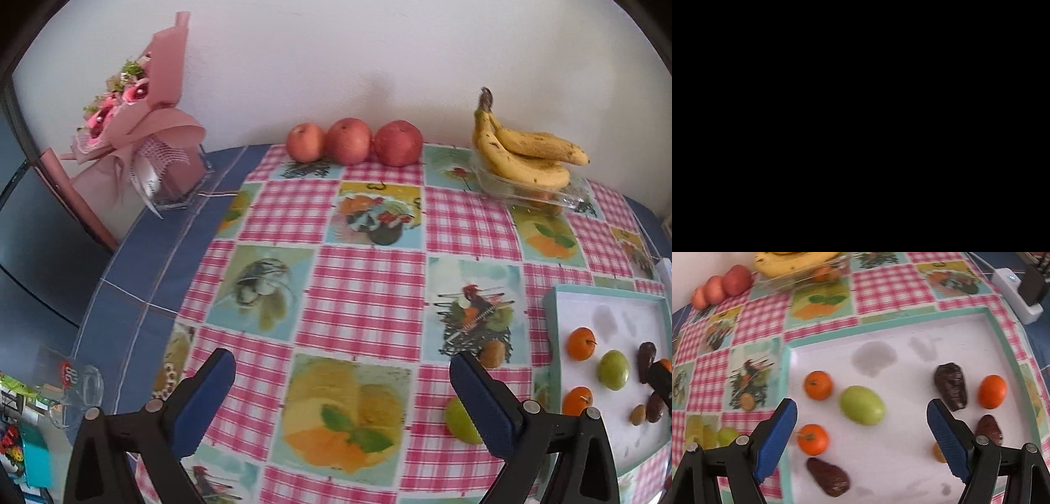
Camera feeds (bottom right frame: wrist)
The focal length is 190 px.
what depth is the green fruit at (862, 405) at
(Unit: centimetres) 18.8 centimetres
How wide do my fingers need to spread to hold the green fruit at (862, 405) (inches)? 2.0 inches
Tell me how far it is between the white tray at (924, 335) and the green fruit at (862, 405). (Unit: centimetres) 13.2 centimetres
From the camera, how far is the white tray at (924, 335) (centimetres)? 25.4 centimetres
